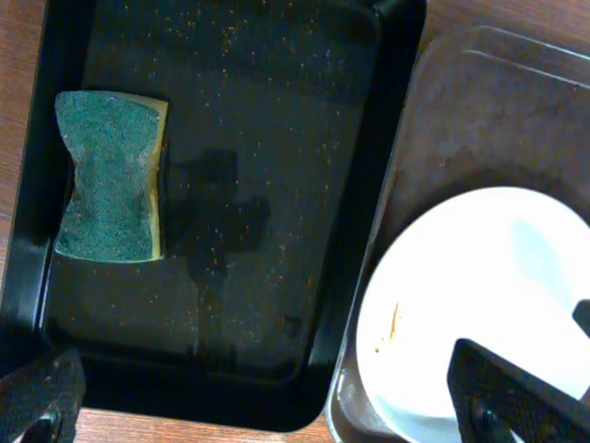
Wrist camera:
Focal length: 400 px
Estimate the distance between the camera and pixel x=263, y=330. Report lengths in centimetres. Digits only.
Answer: 26.7
distance camera pixel x=538, y=252
Report lengths in centimetres. Digits only.
Answer: 30.0
What's the camera depth reading for pixel x=187, y=164 in centimetres? Digits only.
Answer: 24.4
Pixel x=413, y=255 is how far from the camera in centimetres? Digits only.
Answer: 27.8
Based on this photo, what's the distance between pixel x=585, y=251 and pixel x=213, y=332 in centimetres? Digits only.
Answer: 26.7
